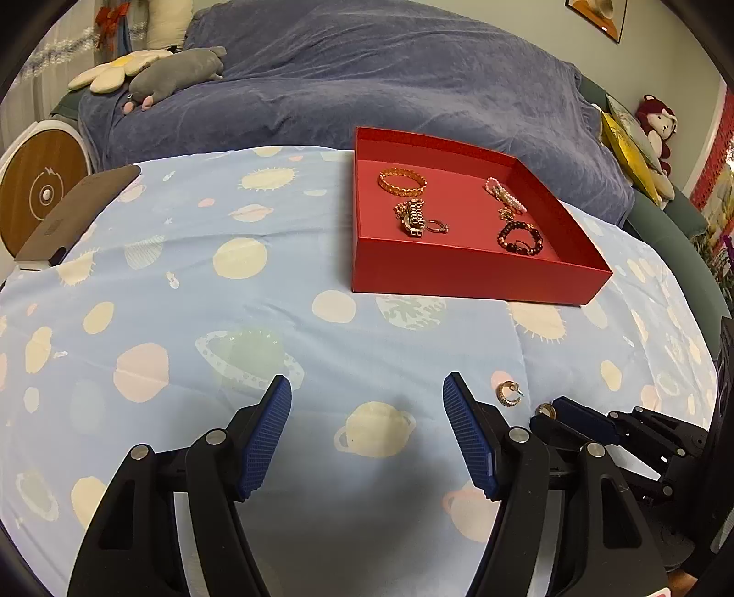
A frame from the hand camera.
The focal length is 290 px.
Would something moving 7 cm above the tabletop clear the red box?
Yes
